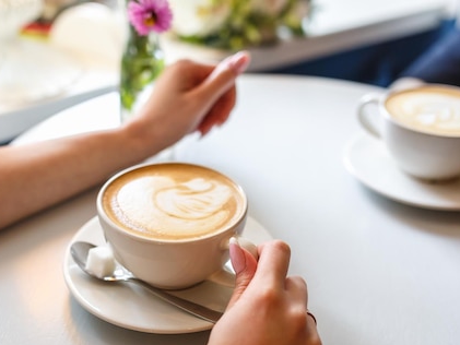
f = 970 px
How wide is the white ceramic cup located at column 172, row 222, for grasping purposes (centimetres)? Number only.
10.6
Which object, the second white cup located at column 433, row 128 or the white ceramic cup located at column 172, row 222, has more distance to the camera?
second white cup
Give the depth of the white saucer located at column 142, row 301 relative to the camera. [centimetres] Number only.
71.2
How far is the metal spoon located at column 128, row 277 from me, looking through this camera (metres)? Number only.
0.729
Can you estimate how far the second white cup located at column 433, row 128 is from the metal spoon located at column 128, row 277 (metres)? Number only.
0.323
